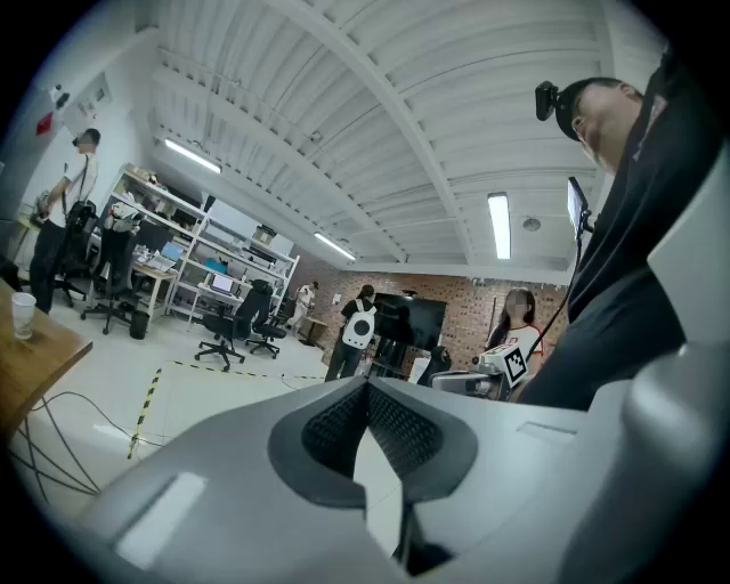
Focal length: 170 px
Roughly how far is pixel <314, 204> from pixel <420, 429> in the actual scene? Answer: My estimate is 3.59 m.
I'd like the distance from the camera to pixel <331, 209>. Answer: It's roughly 3.06 m from the lens.
Range to pixel <241, 161>? Answer: About 2.19 m.
From this vantage point, how far off is pixel <412, 302>? Answer: That's 2.58 m.
Which of pixel <420, 429> and pixel <309, 187> is the camera farther from? Answer: Pixel <309, 187>, I'd say.
How far into the scene is pixel <314, 204>, counting from the camera? Answer: That's 3.06 m.
